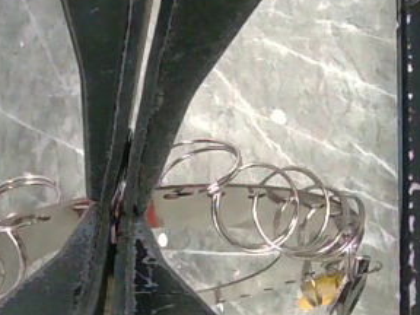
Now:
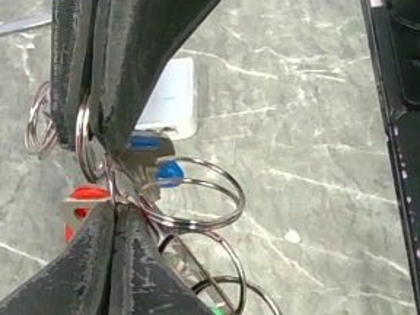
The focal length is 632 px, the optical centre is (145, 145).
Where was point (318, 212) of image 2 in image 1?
[310, 94]
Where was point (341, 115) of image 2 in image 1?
out of view
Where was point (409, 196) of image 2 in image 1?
[411, 92]
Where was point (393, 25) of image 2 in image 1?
out of view
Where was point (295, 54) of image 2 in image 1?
out of view
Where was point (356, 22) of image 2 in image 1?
out of view
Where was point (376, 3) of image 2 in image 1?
out of view
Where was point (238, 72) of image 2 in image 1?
out of view
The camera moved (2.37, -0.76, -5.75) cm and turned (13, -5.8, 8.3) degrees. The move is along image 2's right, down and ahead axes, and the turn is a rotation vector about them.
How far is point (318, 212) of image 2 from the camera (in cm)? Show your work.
In image 1: (310, 94)
Lens distortion: small
With the camera's turn undone = (310, 94) rotated by (-13, 5.8, -8.3) degrees = (382, 209)
Parallax in x = 382 − 318 = 64 px
Pixels from centre = 382 − 145 = 237 px
Depth = (focal length × move right − pixels from centre × move ahead) / parallax = (632 × 2.37 − 237 × (-5.75)) / 64 = (1497.84 − (-1362.75)) / 64 = 2860.59 / 64 = 44.7 cm
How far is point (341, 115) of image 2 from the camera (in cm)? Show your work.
In image 1: out of view, so can't triangulate
Depth ≈ 48.8 cm
